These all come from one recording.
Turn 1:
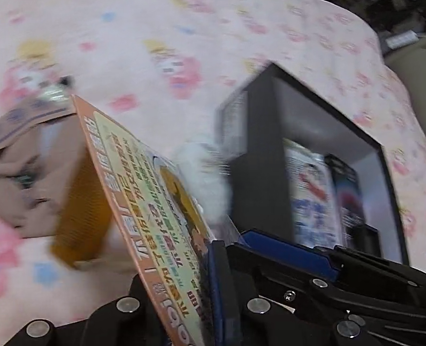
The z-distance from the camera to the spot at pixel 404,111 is 886 millimeters.
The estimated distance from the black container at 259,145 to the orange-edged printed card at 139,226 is 236 millimeters.
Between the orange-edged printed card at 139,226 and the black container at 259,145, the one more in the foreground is the orange-edged printed card.
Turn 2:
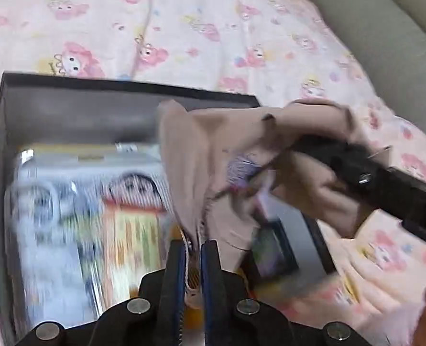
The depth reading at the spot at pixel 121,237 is 232 millimeters.
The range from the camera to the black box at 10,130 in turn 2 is 239 millimeters.
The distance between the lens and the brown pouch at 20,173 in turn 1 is 208 millimeters.
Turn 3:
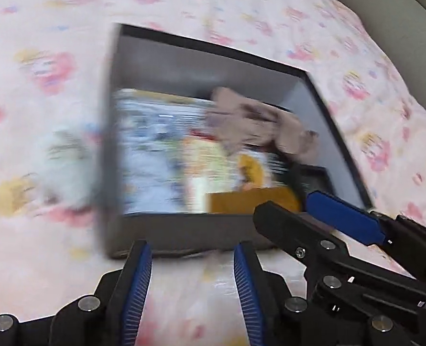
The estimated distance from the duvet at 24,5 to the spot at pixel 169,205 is 455 millimeters.
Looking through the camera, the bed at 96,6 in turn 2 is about 434 millimeters away.
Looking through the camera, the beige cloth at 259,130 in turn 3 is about 366 millimeters away.
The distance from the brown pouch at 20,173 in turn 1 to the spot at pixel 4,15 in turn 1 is 210 millimeters.
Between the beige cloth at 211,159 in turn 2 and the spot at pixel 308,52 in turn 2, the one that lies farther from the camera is the spot at pixel 308,52 in turn 2.
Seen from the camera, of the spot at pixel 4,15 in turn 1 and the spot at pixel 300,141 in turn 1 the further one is the spot at pixel 300,141 in turn 1.
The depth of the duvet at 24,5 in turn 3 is 386 millimeters.
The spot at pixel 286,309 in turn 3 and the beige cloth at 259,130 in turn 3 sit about 308 millimeters from each other.
